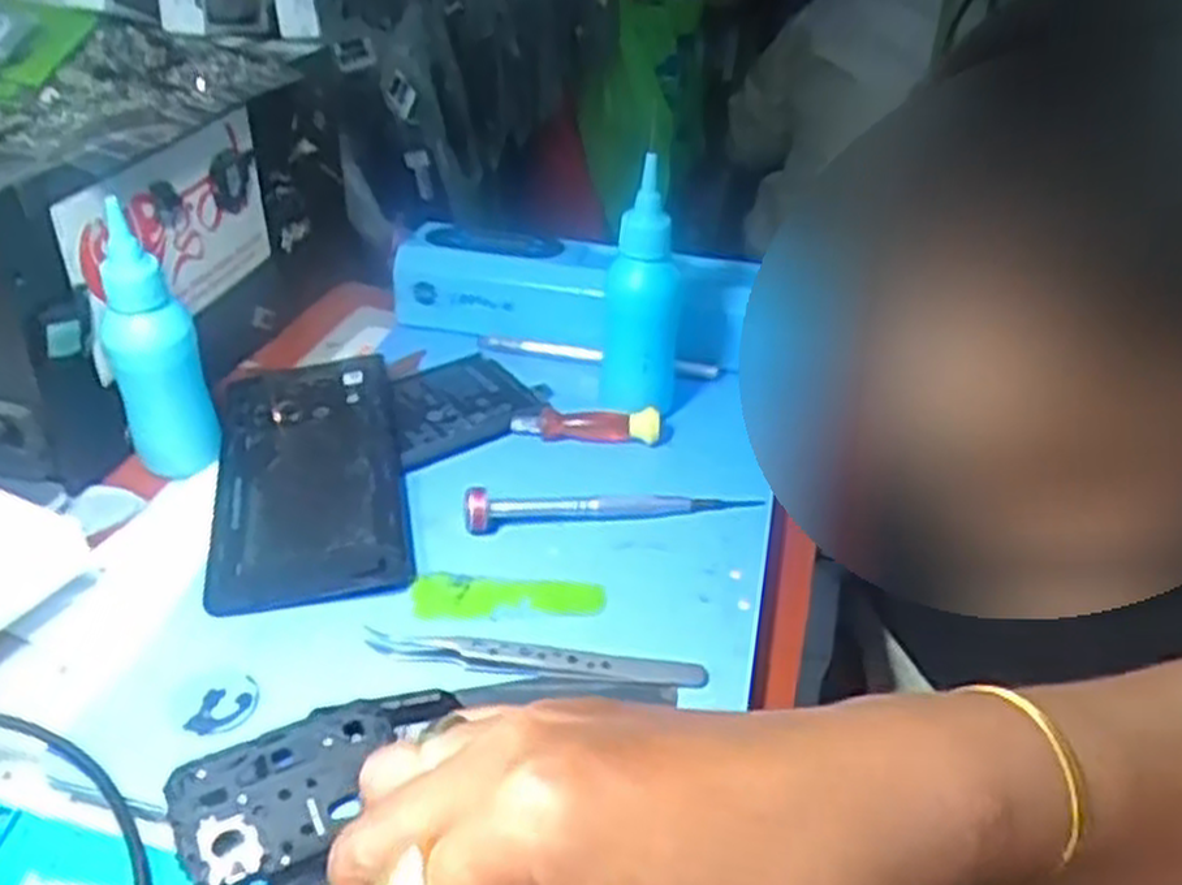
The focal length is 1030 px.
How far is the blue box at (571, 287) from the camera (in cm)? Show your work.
Edge pixels: (393, 270), (744, 317)
True size parallel to the image plane ~ 18.5 cm
Apparent size = sqrt((744 - 393)**2 + (317 - 270)**2) = 354 px
Depth = focal length * true size / apparent size = 1030 * 18.5 / 354 = 53.8 cm
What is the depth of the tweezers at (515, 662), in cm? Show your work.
Edge pixels: (365, 643), (708, 673)
True size parallel to the image plane ~ 11.8 cm
Apparent size = sqrt((708 - 365)**2 + (673 - 643)**2) = 344 px
Depth = focal length * true size / apparent size = 1030 * 11.8 / 344 = 35.3 cm
